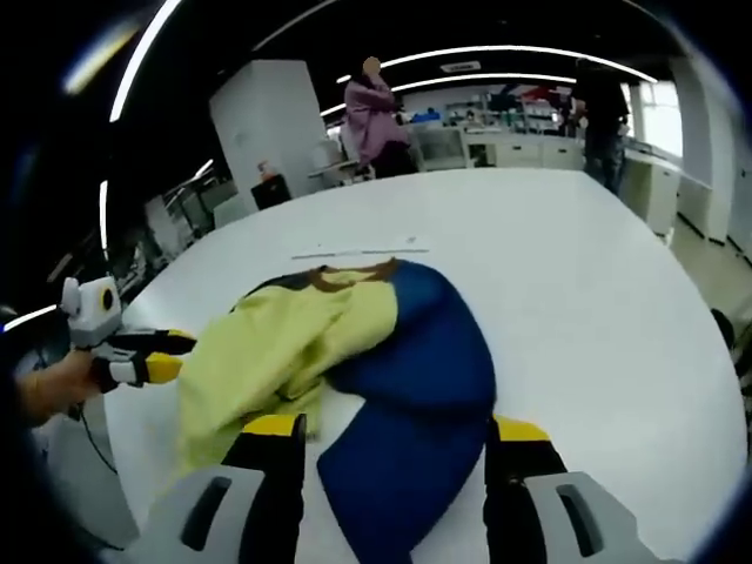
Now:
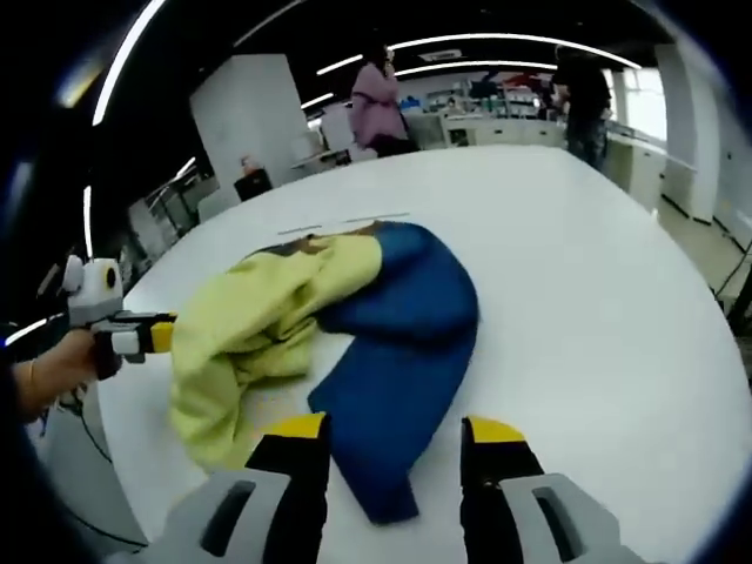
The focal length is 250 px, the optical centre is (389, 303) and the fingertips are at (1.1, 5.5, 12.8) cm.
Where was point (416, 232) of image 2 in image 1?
[433, 279]
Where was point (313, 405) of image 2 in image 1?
[321, 469]
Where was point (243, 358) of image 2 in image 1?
[251, 415]
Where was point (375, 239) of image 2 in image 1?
[391, 288]
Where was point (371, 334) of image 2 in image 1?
[383, 400]
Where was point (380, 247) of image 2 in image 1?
[396, 300]
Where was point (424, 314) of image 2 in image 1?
[439, 384]
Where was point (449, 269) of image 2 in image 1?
[465, 329]
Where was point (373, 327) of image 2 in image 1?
[385, 394]
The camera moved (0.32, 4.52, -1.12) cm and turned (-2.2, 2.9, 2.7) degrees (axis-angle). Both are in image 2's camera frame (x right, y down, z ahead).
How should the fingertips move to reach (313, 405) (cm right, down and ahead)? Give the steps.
Match in image 1: (321, 469)
Lens distortion: too large to triangulate
Estimated depth ≈ 15.8 cm
Right of the camera ≈ -5.3 cm
Down from the camera ≈ 7.2 cm
Offset = (right, down, depth) − fingertips = (-5.3, 7.2, 15.8) − (1.1, 5.5, 12.8) = (-6.4, 1.7, 3.0) cm
Between the fingers? no
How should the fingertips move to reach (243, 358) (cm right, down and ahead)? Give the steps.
Match in image 1: (251, 415)
Lens distortion: too large to triangulate
Estimated depth ≈ 17.1 cm
Right of the camera ≈ -11.6 cm
Down from the camera ≈ 4.4 cm
Offset = (right, down, depth) − fingertips = (-11.6, 4.4, 17.1) − (1.1, 5.5, 12.8) = (-12.7, -1.1, 4.3) cm
Between the fingers? no
